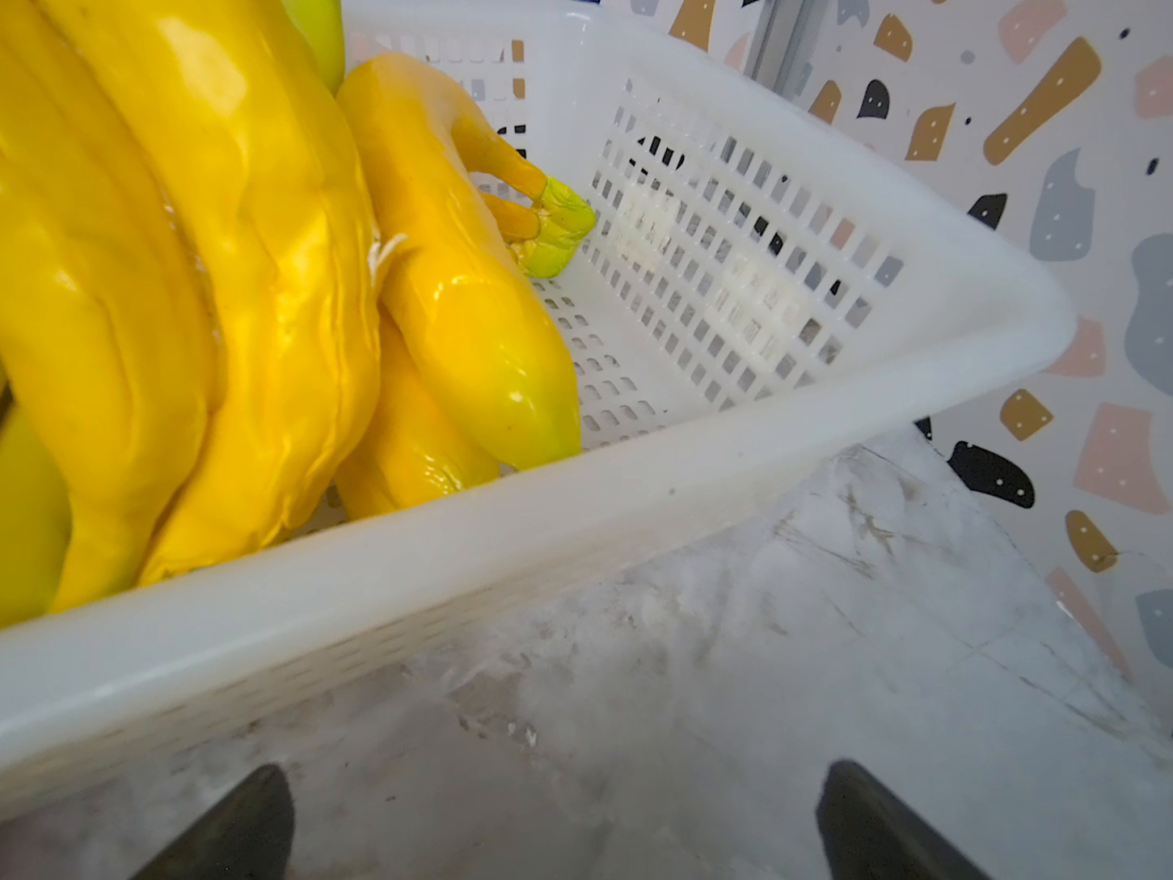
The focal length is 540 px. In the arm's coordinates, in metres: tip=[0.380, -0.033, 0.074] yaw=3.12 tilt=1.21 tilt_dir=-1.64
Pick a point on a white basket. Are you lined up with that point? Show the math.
White basket: at (635, 496)
Where the gripper would land if lowered straight down: (536, 861)
Error right in the picture ≈ 0.005 m
Error up in the picture ≈ 0.024 m
Picture right, in the arm's axes = (cos(yaw), sin(yaw)) = (cos(3.12), sin(3.12)) = (-1.000, 0.022)
Picture up, in the arm's axes = (-sin(yaw), cos(yaw)) = (-0.022, -1.000)
Move = error right × picture right + error up × picture up = 0.005 × (-1.000, 0.022) + 0.024 × (-0.022, -1.000) = (-0.006, -0.024) m
New position = tip + move = (0.380, -0.033) + (-0.006, -0.024) = (0.374, -0.057) m
Length of the move = √((-0.006)² + (-0.024)²) = 0.025 m
Lined up (within 0.02 m)? 0.025 ≥ 0.02, so no
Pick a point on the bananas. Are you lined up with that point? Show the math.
Bananas: at (132, 277)
Where the gripper would land if lowered straight down: (536, 861)
Error right in the picture ≈ -0.075 m
Error up in the picture ≈ 0.053 m
Picture right, in the arm's axes = (cos(yaw), sin(yaw)) = (cos(3.12), sin(3.12)) = (-1.000, 0.022)
Picture up, in the arm's axes = (-sin(yaw), cos(yaw)) = (-0.022, -1.000)
Move = error right × picture right + error up × picture up = -0.075 × (-1.000, 0.022) + 0.053 × (-0.022, -1.000) = (0.074, -0.055) m
New position = tip + move = (0.380, -0.033) + (0.074, -0.055) = (0.454, -0.088) m
Length of the move = √(0.074² + (-0.055)²) = 0.092 m
Lined up (within 0.02 m)? 0.092 ≥ 0.02, so no
